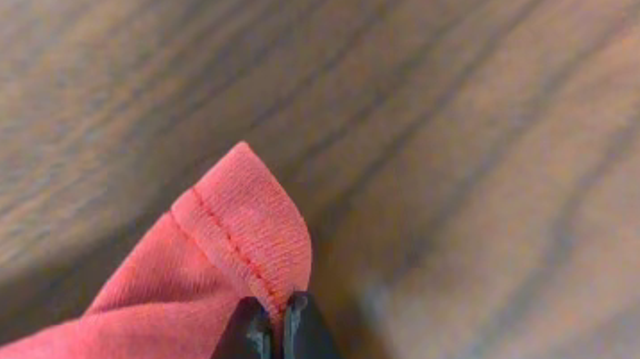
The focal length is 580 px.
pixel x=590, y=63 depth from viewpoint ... 139 mm
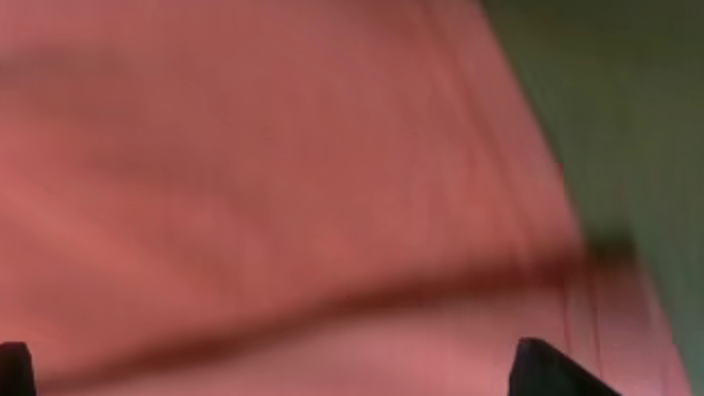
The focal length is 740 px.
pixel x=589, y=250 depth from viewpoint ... 195 mm
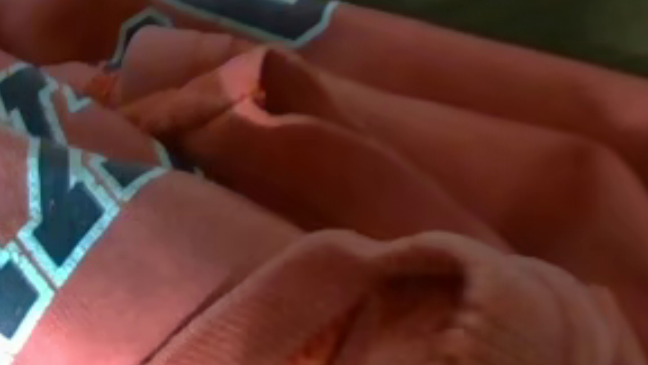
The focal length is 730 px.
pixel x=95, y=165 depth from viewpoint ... 110 mm
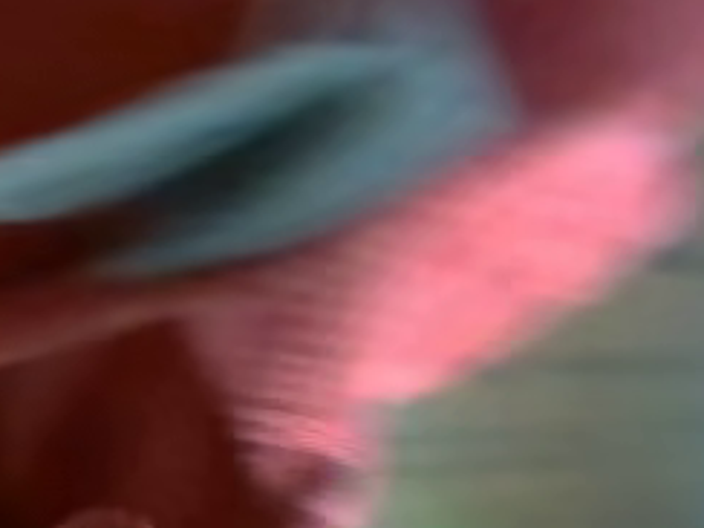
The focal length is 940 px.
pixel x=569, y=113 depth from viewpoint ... 148 mm
